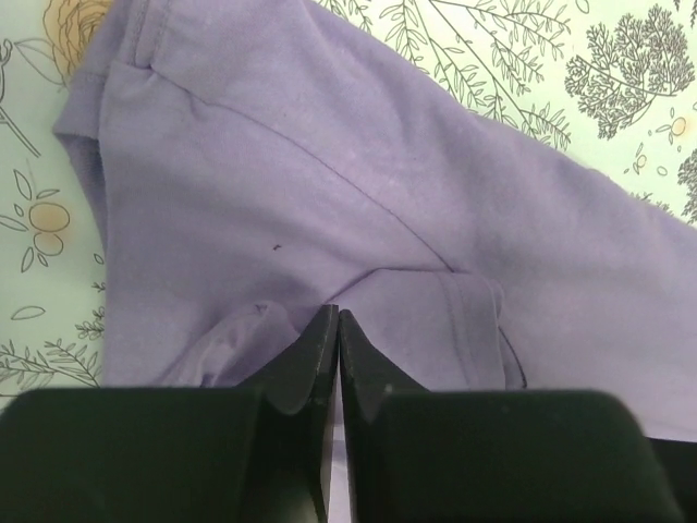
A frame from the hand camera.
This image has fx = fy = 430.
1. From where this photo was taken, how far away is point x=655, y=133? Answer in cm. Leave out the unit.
21.3
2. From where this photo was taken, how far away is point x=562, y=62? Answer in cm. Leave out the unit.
18.8
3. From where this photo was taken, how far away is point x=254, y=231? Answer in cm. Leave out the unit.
16.5
